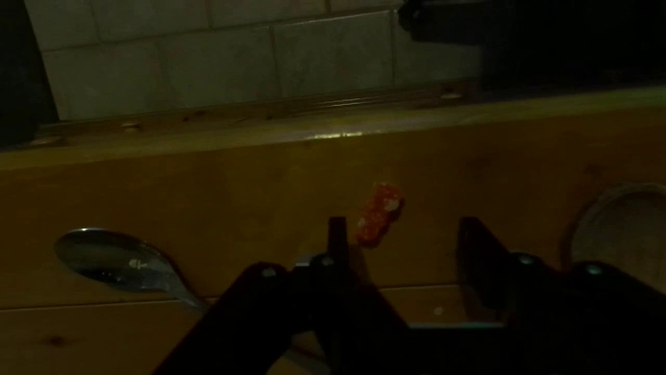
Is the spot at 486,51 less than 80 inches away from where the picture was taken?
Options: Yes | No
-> Yes
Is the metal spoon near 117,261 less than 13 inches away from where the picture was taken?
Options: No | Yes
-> Yes
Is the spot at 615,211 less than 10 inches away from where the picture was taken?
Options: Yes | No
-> Yes
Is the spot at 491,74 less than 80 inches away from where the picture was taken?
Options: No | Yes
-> Yes
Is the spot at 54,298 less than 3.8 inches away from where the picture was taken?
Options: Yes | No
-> No
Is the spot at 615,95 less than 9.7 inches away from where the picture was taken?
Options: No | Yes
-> Yes
